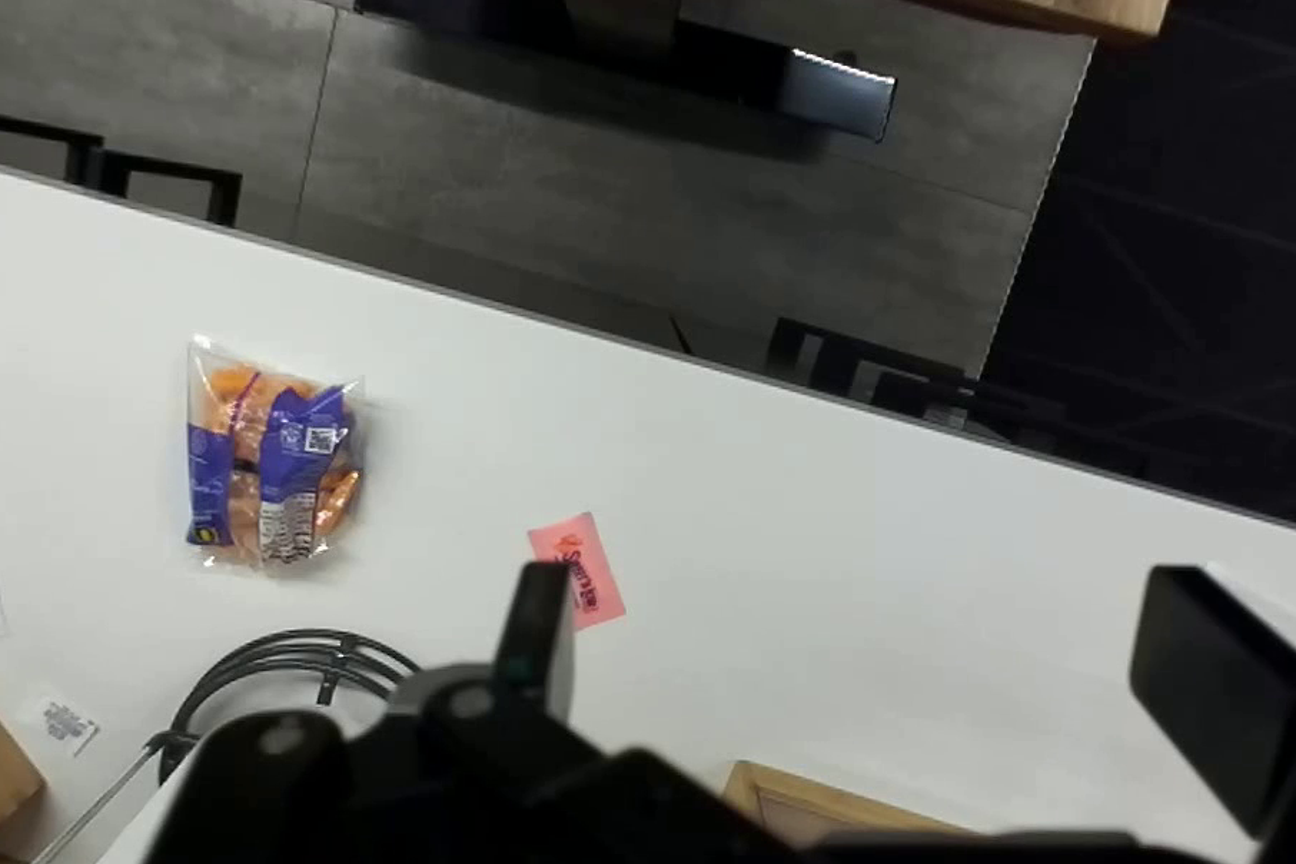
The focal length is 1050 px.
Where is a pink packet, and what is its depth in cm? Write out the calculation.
Position in the image: (567, 541)
Edge pixels: (559, 523), (595, 624)
Size in the image = sqrt((595 - 559)^2 + (624 - 523)^2) = 107 px
Physical size ≈ 6.0 cm
Depth = focal length * physical size / size in the image = 1050 * 6.0 / 107 = 58.9 cm
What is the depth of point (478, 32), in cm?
124.6
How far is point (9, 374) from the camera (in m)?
0.551
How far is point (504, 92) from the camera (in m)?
1.325
